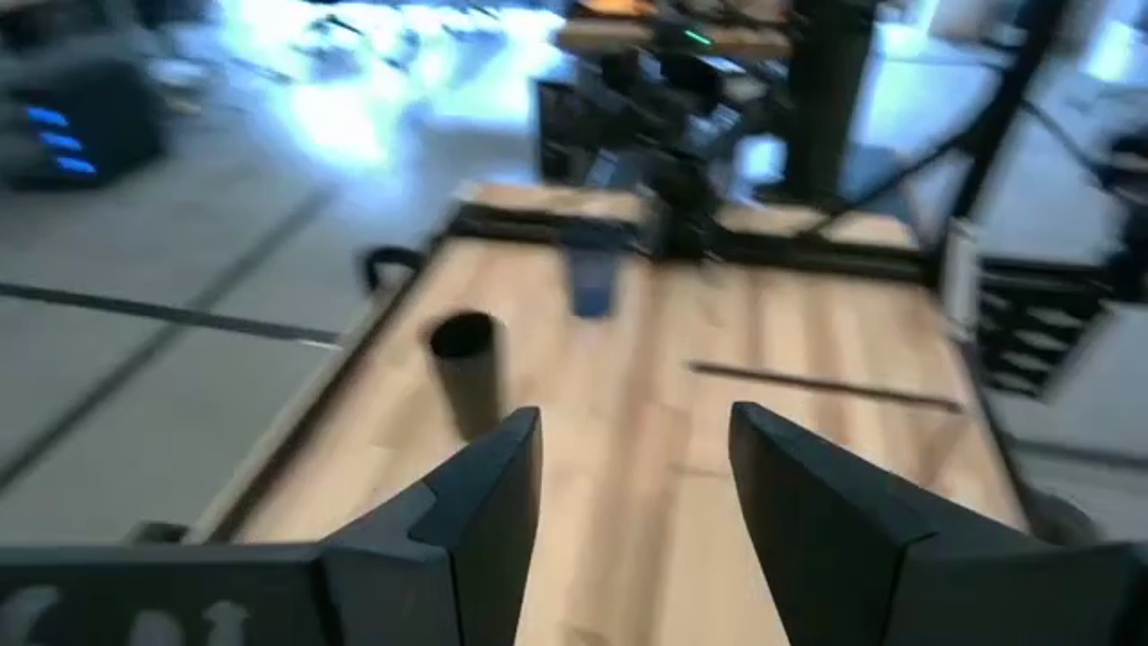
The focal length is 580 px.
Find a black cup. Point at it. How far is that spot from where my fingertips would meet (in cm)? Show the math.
Where the fingertips would meet: at (633, 430), depth ≈ 11.0 cm
Black cup: at (463, 334), depth ≈ 58.9 cm
Ahead = object depth − fingertip depth = 58.9 − 11.0 = 47.9 cm
Right of the fingertips ≈ -12.8 cm
Down from the fingertips ≈ -1.3 cm
Distance = √(ahead² + right² + down²) = √(47.9² + (-12.8)² + (-1.3)²) = 49.6 cm
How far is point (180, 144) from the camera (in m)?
3.205
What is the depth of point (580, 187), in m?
1.041
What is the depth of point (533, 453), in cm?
9.4
